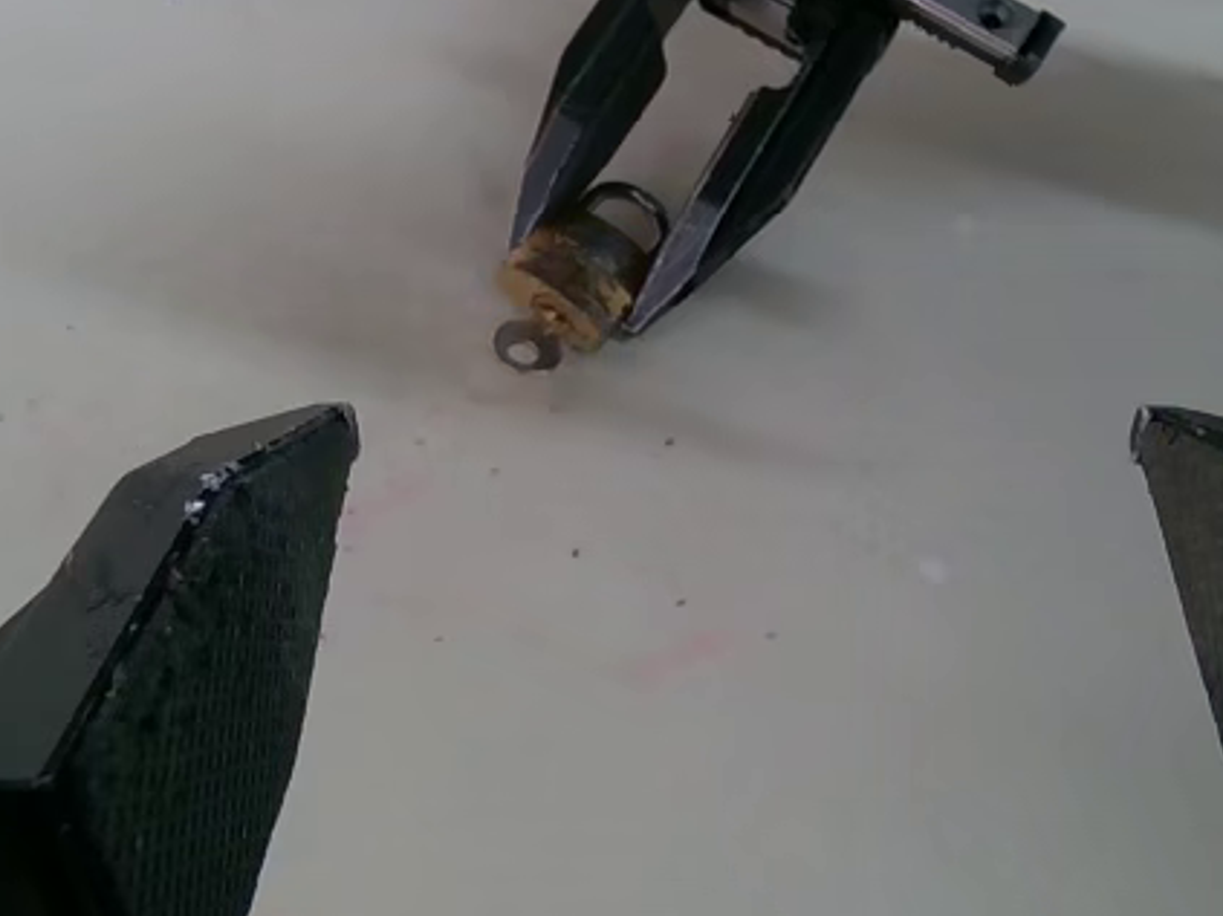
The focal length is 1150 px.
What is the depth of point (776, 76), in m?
0.279
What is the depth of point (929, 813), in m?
0.162
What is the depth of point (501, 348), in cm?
20.5
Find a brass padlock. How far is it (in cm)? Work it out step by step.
Position in the image: (573, 273)
Edges: (532, 233), (620, 321)
Span in pixels = √((620 − 532)² + (321 − 233)²) = 124 px
Actual span ≈ 2.4 cm
Depth = focal length × actual span ÷ span in pixels = 1150 × 2.4 ÷ 124 = 22.3 cm
